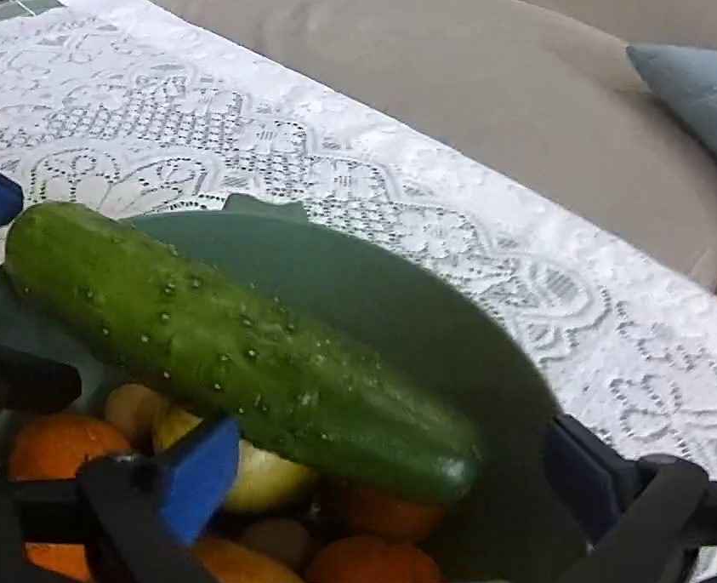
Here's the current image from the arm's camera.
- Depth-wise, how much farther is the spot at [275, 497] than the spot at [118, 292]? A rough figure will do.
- 38mm
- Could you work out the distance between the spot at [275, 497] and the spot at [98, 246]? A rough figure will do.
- 95mm
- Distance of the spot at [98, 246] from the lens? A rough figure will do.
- 168mm
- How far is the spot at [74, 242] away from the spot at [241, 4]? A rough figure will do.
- 657mm
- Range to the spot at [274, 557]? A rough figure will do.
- 181mm
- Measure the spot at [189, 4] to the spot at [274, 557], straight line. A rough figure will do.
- 749mm
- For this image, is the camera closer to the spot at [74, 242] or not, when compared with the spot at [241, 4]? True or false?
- true
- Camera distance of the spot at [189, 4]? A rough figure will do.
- 748mm
